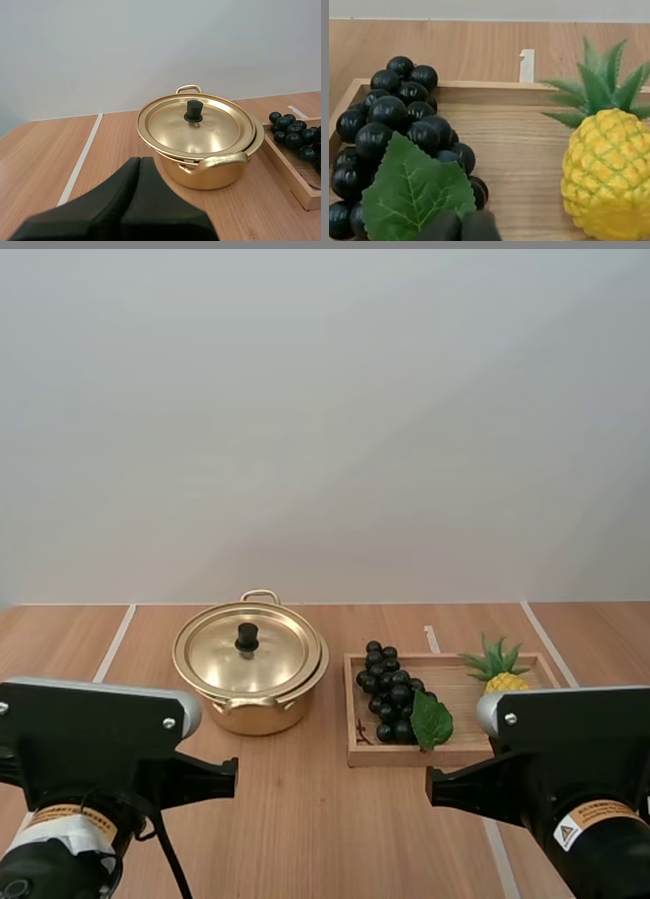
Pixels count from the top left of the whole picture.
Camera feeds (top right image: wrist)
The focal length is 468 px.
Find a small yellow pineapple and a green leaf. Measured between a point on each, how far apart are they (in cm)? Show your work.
Small yellow pineapple: at (618, 172), depth: about 21.6 cm
Green leaf: at (413, 190), depth: about 22.3 cm
Offset in the image plane: about 9.7 cm
Depth offset = 22.3 - 21.6 = 0.7 cm
Total distance = sqrt(offset in the image plane^2 + depth offset^2) = sqrt(9.7^2 + 0.7^2) = 9.7 cm
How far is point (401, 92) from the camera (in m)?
0.304
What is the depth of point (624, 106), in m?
0.270
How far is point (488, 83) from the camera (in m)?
0.349
